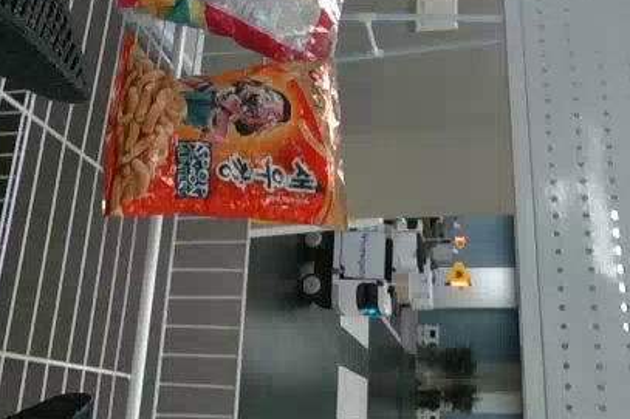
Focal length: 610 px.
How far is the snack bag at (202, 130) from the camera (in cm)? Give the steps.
Actual size ~ 20.1 cm
Opposite edges: (110, 126), (336, 137)
Size in the image = sqrt((336 - 110)**2 + (137 - 126)**2) = 226 px
Depth = focal length * actual size / size in the image = 610 * 20.1 / 226 = 54.3 cm
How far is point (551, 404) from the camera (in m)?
0.48
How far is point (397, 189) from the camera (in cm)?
209.1
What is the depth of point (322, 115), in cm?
57.3
